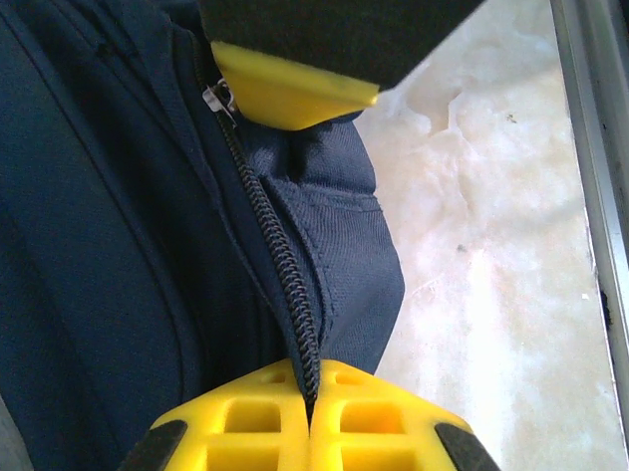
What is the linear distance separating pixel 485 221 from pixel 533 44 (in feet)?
0.405

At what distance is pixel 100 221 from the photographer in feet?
0.356

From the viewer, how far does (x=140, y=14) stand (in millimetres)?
115

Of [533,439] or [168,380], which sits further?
[533,439]

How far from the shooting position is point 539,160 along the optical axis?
199mm

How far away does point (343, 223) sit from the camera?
0.341 feet

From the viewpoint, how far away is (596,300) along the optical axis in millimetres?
173

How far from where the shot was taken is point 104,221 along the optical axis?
0.356 ft

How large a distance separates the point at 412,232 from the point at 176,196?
111 millimetres

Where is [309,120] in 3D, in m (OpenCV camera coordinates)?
(-0.001, -0.028, 0.096)

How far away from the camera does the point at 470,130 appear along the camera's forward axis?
0.672 ft

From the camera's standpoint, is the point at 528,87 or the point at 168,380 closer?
the point at 168,380

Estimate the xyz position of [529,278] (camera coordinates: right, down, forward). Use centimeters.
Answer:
(9.6, 1.9, 17.6)

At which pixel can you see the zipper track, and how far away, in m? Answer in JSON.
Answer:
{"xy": [279, 265], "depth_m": 0.083}

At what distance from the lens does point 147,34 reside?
0.368 ft

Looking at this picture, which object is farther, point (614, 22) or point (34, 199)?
point (614, 22)

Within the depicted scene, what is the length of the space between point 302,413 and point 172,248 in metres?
0.063

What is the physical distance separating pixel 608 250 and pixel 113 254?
20.7cm
